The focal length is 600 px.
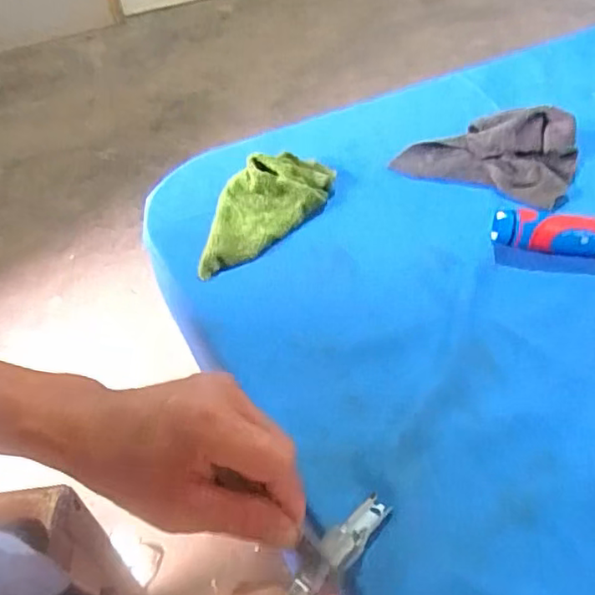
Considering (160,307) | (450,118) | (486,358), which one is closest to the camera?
(486,358)

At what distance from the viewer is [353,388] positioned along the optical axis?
1.309 ft

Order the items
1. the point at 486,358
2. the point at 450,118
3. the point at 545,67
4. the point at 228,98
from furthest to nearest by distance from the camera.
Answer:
the point at 228,98 > the point at 545,67 > the point at 450,118 > the point at 486,358

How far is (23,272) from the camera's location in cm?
141.2

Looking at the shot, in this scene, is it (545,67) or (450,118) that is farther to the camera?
(545,67)

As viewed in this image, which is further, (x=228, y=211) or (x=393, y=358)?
(x=228, y=211)

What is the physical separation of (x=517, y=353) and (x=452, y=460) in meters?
0.10

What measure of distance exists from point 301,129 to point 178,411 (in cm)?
37.8

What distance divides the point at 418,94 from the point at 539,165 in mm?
159

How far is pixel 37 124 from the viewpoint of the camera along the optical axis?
179.1 centimetres

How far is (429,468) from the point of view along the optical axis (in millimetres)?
356

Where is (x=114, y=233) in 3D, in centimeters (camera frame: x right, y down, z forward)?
(-45.1, -15.7, 146.9)

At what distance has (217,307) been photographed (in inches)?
17.96

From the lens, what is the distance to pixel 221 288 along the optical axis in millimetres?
467

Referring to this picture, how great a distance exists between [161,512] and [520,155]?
0.44 meters

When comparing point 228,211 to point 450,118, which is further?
point 450,118

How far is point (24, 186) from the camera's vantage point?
1.62 m

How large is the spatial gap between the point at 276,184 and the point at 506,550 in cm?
32.5

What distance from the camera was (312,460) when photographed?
1.195ft

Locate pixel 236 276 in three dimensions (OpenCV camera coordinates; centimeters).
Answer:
(-4.9, -1.7, 47.2)

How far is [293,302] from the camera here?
45.4 centimetres

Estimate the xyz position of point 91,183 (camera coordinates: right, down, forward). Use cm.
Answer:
(-54.3, -30.0, 157.5)

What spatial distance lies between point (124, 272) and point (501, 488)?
1186mm
